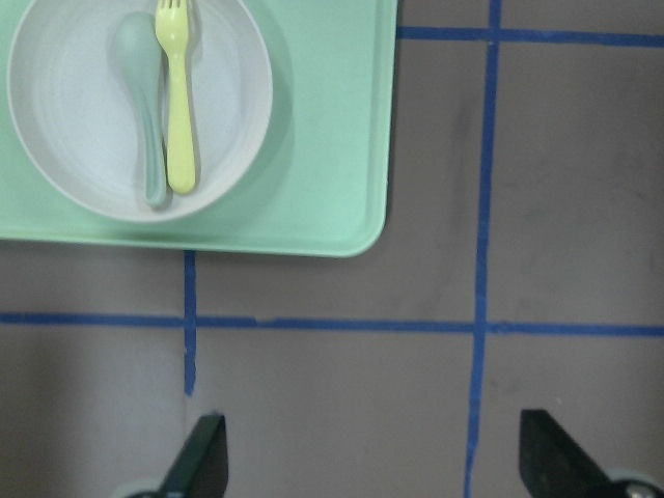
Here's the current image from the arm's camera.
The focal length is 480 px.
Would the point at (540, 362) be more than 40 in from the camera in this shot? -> No.
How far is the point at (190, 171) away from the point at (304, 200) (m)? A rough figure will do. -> 0.09 m.
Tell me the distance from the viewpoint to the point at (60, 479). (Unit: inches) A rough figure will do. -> 17 in.
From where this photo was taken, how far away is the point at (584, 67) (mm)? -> 394 mm.
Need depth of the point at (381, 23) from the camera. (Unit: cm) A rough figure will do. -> 39 cm.
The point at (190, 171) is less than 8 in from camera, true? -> No.
